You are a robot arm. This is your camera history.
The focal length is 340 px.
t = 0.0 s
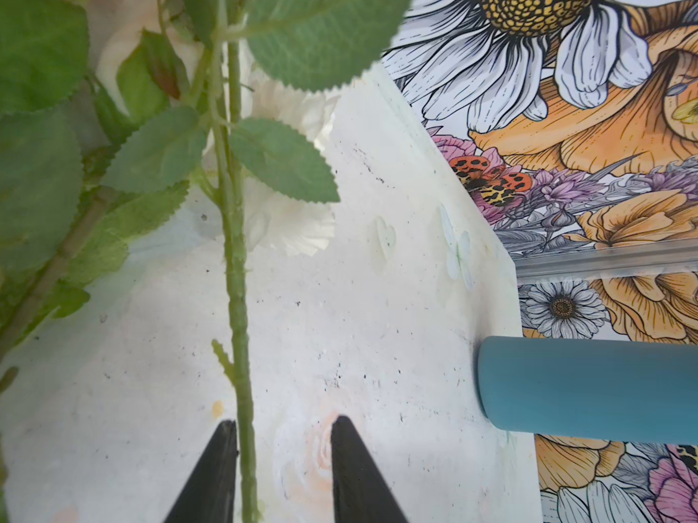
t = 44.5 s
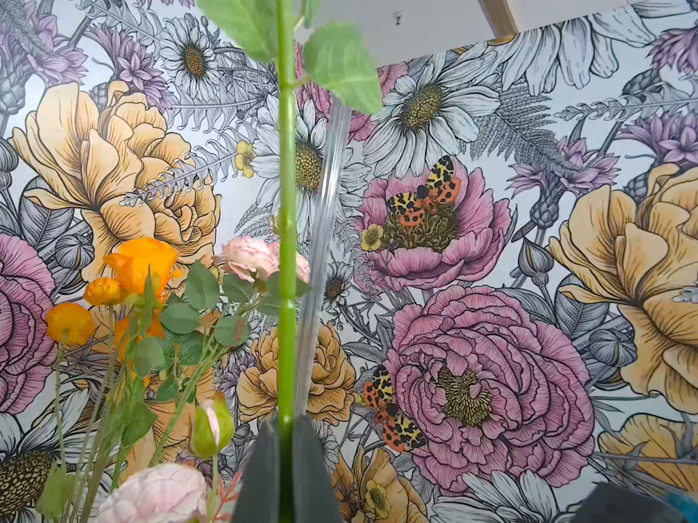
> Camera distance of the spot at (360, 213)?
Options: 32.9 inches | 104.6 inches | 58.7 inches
32.9 inches
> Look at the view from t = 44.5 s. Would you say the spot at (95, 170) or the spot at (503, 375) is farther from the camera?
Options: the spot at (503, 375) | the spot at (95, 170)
the spot at (503, 375)
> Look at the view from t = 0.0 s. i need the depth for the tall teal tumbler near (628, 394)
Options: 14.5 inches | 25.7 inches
14.5 inches
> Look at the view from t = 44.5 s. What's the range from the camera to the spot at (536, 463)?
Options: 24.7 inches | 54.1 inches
24.7 inches
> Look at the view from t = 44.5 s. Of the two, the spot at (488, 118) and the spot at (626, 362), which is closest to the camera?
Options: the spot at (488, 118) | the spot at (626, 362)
the spot at (626, 362)
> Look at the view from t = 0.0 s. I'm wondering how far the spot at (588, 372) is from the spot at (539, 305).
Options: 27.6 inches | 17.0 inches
17.0 inches
